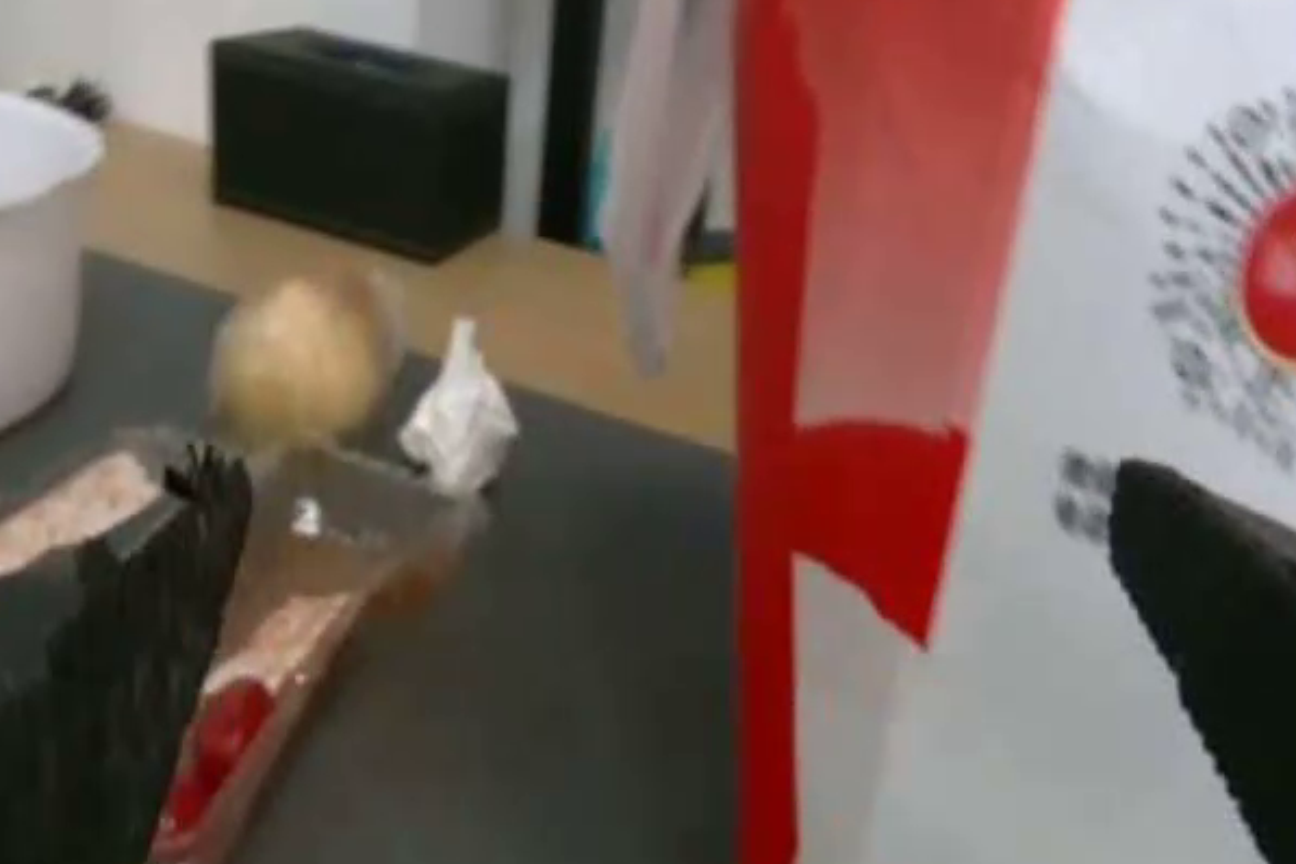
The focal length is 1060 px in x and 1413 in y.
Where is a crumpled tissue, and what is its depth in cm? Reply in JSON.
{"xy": [456, 415], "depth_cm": 50.8}
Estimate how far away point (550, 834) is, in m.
0.362
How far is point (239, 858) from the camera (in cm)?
33.6
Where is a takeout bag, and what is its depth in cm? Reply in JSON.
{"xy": [1210, 435], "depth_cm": 17.3}
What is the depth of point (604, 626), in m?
0.461
